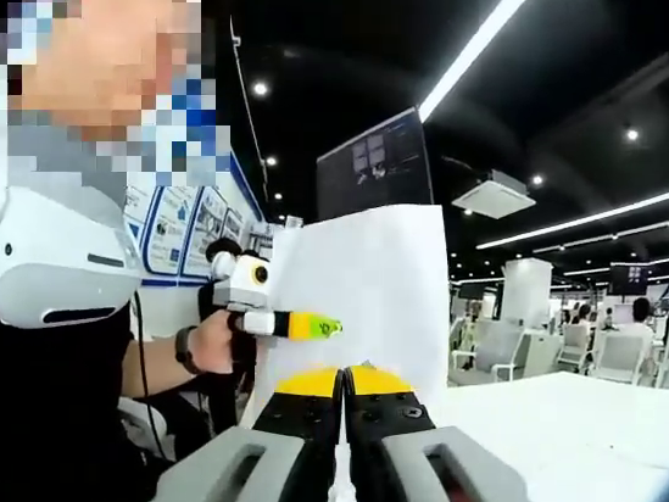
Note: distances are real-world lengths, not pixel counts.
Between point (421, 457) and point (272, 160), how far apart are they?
4.46m

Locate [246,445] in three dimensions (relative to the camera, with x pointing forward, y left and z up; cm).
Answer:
(5.7, 2.7, -5.8)

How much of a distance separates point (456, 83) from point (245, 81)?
2.25m

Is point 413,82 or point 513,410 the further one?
point 413,82

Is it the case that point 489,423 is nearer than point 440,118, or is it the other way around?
point 489,423

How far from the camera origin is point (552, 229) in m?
3.37

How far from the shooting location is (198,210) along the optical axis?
243.0 cm

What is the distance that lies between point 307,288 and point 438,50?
241.5 cm

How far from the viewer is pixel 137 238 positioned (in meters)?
1.44

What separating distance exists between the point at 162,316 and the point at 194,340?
7.294ft

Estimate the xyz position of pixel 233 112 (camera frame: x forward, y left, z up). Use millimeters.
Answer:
(2784, 1318, 1783)

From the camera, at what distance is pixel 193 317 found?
8.714 feet

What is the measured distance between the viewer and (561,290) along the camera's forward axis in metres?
4.88

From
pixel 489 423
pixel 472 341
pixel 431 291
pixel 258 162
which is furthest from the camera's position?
pixel 258 162

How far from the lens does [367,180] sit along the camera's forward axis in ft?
2.98

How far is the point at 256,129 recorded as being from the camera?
10.759ft

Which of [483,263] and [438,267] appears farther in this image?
[483,263]

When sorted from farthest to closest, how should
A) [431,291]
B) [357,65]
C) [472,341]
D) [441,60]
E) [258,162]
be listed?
[258,162] > [472,341] > [357,65] > [441,60] > [431,291]

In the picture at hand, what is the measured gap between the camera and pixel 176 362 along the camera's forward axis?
0.29 m

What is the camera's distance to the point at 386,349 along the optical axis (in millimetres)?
225

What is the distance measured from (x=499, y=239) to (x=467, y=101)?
3.62 metres

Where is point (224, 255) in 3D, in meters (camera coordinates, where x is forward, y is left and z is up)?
(0.326, 0.149, -0.006)

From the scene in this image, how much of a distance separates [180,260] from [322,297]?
2.48 m
